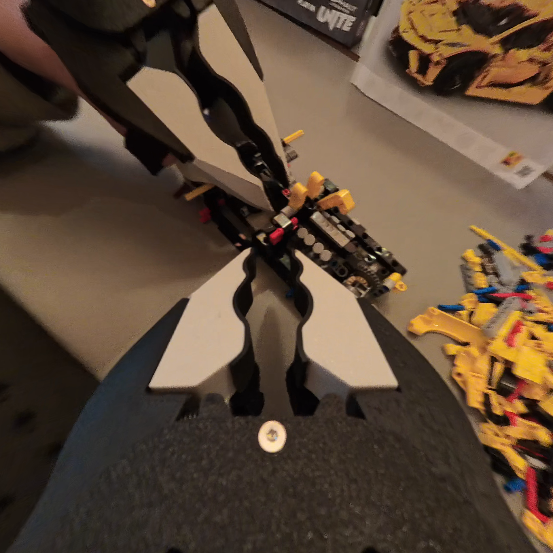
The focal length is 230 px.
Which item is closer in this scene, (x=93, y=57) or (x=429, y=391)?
(x=429, y=391)

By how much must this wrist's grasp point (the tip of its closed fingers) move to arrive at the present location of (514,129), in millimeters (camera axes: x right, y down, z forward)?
(279, -157, 119)

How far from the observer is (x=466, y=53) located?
0.826 ft

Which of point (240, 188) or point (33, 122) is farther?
point (33, 122)

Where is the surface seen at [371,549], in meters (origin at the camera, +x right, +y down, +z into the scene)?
(0.015, 0.043, 0.037)

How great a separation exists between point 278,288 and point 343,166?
16.8 cm

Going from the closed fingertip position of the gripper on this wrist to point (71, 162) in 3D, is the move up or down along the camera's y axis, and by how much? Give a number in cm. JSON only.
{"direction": "up", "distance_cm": 8.3}

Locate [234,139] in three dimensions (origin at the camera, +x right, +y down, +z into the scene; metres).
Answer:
(-0.032, -0.104, 0.177)

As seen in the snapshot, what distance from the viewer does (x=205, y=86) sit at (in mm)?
142

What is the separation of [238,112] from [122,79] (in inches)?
2.49

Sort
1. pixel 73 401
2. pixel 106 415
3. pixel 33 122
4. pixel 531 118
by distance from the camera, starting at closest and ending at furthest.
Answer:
pixel 106 415 → pixel 73 401 → pixel 33 122 → pixel 531 118

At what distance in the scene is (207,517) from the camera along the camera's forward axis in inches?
1.55

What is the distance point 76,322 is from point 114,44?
154mm

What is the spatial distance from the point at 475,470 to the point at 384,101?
15.84 inches

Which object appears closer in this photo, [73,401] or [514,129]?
[73,401]

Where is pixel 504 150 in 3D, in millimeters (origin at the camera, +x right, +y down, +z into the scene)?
(282, -156, 287)

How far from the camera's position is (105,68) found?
0.336ft

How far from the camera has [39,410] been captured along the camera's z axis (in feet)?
0.382

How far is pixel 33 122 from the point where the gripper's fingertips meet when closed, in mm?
238

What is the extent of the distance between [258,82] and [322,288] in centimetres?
13.4

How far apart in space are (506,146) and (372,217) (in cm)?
21.3

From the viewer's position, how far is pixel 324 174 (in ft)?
0.819

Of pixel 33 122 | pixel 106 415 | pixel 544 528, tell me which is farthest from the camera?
pixel 33 122

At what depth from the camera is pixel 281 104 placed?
0.283 metres

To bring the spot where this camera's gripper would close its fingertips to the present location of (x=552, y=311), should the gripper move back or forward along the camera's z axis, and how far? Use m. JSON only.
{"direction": "forward", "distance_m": 0.054}

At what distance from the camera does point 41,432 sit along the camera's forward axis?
113 millimetres

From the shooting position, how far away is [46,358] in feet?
0.433
